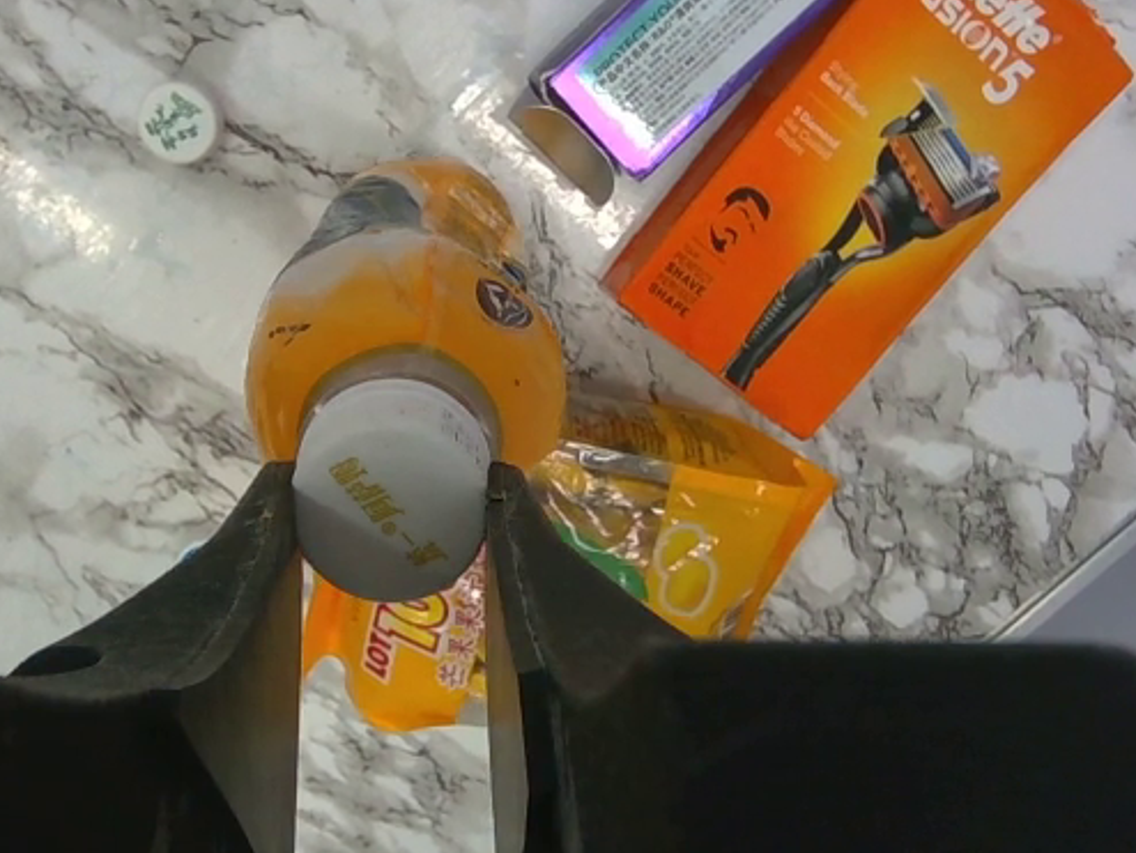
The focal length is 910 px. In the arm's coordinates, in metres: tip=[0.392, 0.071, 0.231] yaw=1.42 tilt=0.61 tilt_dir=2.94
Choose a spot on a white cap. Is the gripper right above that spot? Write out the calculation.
White cap: at (387, 509)
Where the gripper would land: (401, 482)
Gap right in the picture ≈ -0.002 m
Gap up in the picture ≈ 0.000 m
Picture right, in the arm's axes = (cos(yaw), sin(yaw)) = (cos(1.42), sin(1.42)) = (0.150, 0.989)
Picture up, in the arm's axes = (-sin(yaw), cos(yaw)) = (-0.989, 0.150)
Move = gap right * picture right + gap up * picture up = -0.002 * (0.150, 0.989) + 0.000 * (-0.989, 0.150) = (0.000, -0.002) m
Goal = tip + move = (0.392, 0.071) + (0.000, -0.002) = (0.392, 0.069) m
Length of the move = sqrt(0.000^2 + (-0.002)^2) = 0.002 m
Lined up (within 0.02 m)? 0.002 < 0.02, so yes
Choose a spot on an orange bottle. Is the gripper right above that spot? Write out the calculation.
Orange bottle: at (398, 302)
Where the gripper would land: (401, 482)
Gap right in the picture ≈ 0.000 m
Gap up in the picture ≈ 0.026 m
Picture right, in the arm's axes = (cos(yaw), sin(yaw)) = (cos(1.42), sin(1.42)) = (0.150, 0.989)
Picture up, in the arm's axes = (-sin(yaw), cos(yaw)) = (-0.989, 0.150)
Move = gap right * picture right + gap up * picture up = 0.000 * (0.150, 0.989) + 0.026 * (-0.989, 0.150) = (-0.026, 0.004) m
Goal = tip + move = (0.392, 0.071) + (-0.026, 0.004) = (0.366, 0.075) m
Length of the move = sqrt((-0.026)^2 + 0.004^2) = 0.026 m
Lined up (within 0.02 m)? 0.026 >= 0.02, so no
